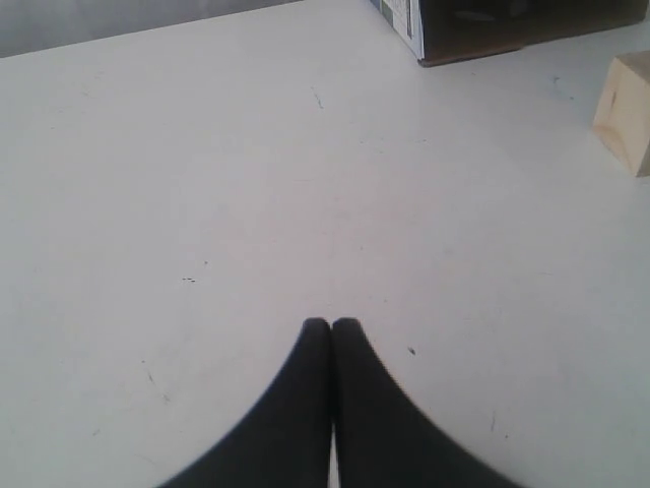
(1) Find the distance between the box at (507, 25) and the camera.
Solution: 50.9 centimetres
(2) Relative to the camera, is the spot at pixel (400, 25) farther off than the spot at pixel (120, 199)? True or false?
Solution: true
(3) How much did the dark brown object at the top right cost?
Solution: Can't tell from the photo
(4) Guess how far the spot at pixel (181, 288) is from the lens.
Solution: 31.6 centimetres
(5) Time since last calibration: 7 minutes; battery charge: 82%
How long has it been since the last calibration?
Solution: It has been 7 minutes since the last calibration.
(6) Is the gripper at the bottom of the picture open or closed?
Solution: Closed
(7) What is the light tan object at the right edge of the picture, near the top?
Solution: A wooden block
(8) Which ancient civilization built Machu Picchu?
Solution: The Inca
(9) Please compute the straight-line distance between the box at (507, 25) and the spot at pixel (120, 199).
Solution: 40.5 centimetres
